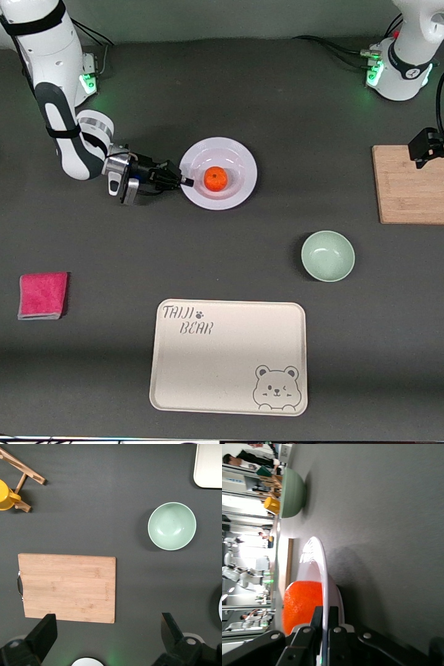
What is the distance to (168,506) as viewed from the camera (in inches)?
20.01

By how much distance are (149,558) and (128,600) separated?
16.3 centimetres

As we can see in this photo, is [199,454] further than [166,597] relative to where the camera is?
No

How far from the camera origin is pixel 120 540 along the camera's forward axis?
0.577 metres

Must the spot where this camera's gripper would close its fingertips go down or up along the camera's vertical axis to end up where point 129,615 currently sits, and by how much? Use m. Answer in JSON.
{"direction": "down", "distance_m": 0.151}

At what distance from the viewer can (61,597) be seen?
0.632 m

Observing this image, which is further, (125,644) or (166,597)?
(125,644)

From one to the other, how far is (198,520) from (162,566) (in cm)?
18.0

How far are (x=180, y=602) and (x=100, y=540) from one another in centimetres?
34.1

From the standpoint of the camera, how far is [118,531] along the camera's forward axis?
22.50 inches

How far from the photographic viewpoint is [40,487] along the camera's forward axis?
1.879 ft

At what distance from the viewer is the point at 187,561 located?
1.848 feet

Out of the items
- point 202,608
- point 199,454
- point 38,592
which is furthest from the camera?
point 38,592

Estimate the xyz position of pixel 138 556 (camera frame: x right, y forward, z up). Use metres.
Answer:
(0.092, 0.581, -0.007)

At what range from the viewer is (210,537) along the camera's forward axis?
539 mm

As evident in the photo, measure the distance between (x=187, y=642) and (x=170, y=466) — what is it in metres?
0.530

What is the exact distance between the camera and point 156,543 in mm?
516

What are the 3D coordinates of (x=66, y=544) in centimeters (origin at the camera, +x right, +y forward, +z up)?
(-14.7, 60.2, 3.4)

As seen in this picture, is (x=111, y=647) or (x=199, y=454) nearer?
(x=199, y=454)

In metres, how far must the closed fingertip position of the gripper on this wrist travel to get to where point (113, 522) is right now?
0.436

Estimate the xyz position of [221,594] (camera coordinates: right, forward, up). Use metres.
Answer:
(0.367, 0.572, -0.132)

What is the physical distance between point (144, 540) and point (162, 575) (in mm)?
132

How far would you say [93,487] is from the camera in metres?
0.553

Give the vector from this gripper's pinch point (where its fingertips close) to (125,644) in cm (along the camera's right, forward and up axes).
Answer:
(5.5, 49.0, -26.9)

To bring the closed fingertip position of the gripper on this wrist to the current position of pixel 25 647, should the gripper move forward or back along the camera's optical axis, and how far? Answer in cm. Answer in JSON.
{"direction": "back", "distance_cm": 6.0}

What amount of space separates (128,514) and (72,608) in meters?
0.375

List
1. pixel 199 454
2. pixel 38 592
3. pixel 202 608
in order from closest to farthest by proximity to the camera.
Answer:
pixel 199 454
pixel 202 608
pixel 38 592
